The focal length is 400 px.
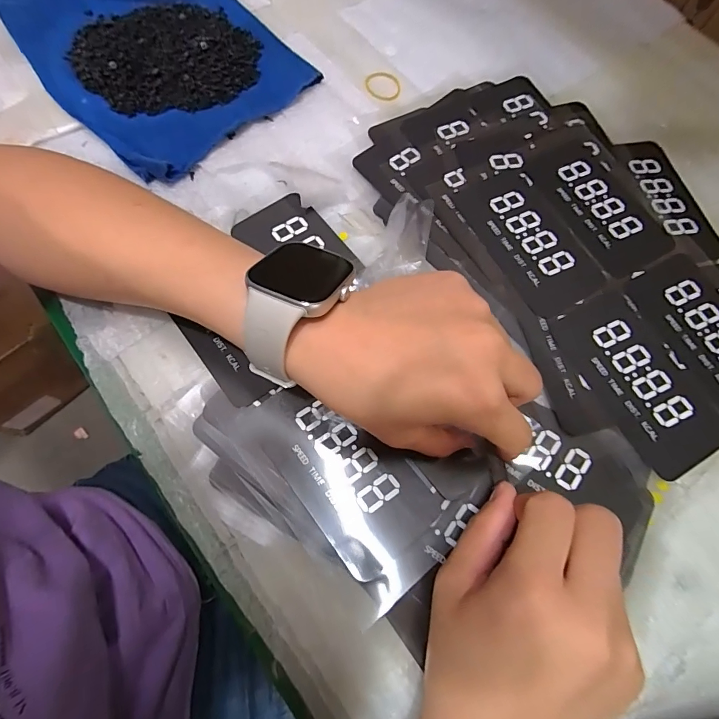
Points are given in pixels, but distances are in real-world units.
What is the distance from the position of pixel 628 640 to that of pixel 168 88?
0.43 metres

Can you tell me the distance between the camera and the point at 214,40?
31.3cm

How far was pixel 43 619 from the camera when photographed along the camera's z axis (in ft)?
0.74

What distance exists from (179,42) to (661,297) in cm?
40.7

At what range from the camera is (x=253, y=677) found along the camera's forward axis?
367 mm

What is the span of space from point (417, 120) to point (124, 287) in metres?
0.24

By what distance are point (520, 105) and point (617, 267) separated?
0.509 ft

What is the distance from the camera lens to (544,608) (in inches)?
5.68

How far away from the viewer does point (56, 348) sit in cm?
88.8

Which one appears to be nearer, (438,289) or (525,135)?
(438,289)

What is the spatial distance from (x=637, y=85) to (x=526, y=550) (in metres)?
0.39

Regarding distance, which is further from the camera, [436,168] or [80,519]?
[80,519]

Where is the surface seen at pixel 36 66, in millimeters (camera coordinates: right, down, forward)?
(-251, -228, 310)

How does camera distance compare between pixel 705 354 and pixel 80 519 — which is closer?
pixel 705 354

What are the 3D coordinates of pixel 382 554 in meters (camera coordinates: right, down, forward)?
(0.012, 0.102, 0.208)

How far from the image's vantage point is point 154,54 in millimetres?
312

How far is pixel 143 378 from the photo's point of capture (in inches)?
9.65

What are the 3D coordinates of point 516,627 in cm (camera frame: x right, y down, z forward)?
(5.8, 9.9, 14.7)

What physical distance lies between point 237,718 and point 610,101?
611 mm

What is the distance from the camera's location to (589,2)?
361mm

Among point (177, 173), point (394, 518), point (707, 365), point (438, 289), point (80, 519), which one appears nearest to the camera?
point (438, 289)

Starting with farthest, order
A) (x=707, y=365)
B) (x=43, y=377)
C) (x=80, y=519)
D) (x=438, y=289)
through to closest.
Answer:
(x=43, y=377), (x=80, y=519), (x=707, y=365), (x=438, y=289)

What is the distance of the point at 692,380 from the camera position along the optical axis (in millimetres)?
247
